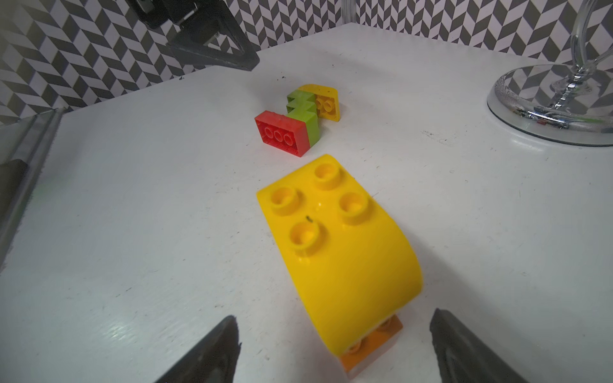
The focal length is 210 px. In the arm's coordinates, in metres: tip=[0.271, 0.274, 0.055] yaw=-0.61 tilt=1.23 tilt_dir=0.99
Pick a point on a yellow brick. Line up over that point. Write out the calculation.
Yellow brick: at (341, 249)
Spot straight below the gripper: (330, 344)
Offset right in the image ~ 0.006 m
Offset up in the image ~ 0.008 m
Image right, in the arm's axes = (cos(yaw), sin(yaw)) = (cos(-0.61), sin(-0.61)) = (0.820, -0.573)
Image up, in the arm's axes = (-sin(yaw), cos(yaw)) = (0.573, 0.820)
Move = offset right * image right + offset up * image up = 0.006 * (0.820, -0.573) + 0.008 * (0.573, 0.820) = (0.010, 0.003) m
Target = tip + move = (0.271, 0.274) + (0.010, 0.003) = (0.281, 0.277) m
Distance to move = sqrt(0.010**2 + 0.003**2) = 0.010 m
Lined up before the move (within 0.02 m)? 0.010 < 0.02, so yes
